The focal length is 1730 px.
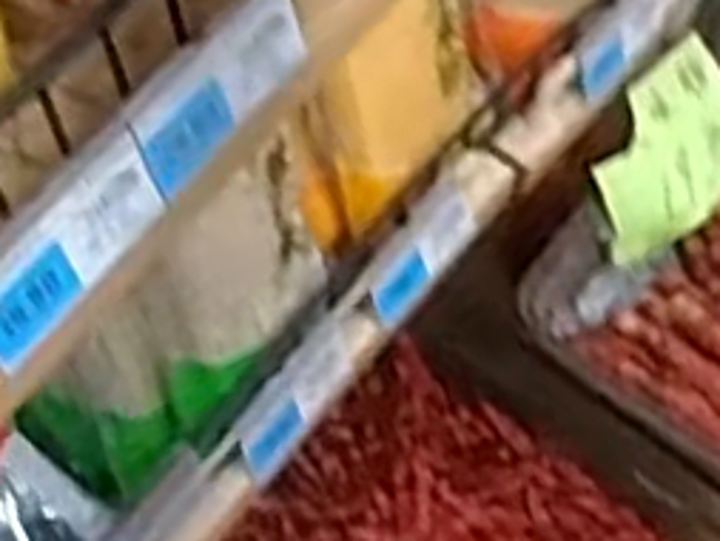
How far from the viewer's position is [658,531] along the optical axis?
1.16 meters

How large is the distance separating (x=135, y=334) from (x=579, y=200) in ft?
1.56

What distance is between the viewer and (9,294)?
56.1 cm

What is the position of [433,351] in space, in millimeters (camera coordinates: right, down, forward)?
(51, 56, 1193)

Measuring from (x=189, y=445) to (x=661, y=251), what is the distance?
1.579ft

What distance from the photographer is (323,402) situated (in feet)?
2.94

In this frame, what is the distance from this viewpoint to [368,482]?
114.0 cm

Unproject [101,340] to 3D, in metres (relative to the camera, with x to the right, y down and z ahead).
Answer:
(-0.117, 0.032, 0.787)

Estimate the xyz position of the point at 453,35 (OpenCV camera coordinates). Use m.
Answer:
(0.049, -0.123, 0.911)

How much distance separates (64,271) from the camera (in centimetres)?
57.3

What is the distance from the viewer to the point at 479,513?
1139 mm

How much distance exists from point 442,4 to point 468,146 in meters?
0.09

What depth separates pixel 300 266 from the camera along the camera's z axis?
0.88 metres

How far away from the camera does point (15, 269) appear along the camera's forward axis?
55.8 centimetres

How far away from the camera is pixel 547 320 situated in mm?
1169
